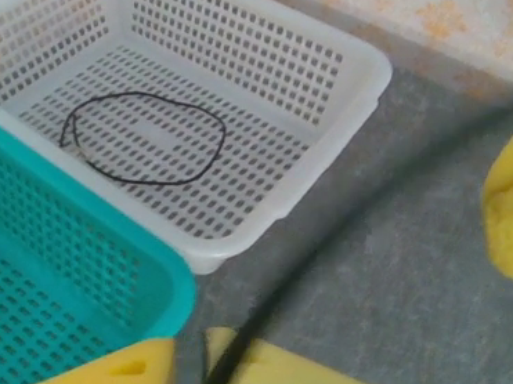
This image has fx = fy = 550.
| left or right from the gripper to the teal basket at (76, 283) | left |
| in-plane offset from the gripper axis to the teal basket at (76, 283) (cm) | left 9; down 20 |
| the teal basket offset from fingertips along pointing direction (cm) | 26 |
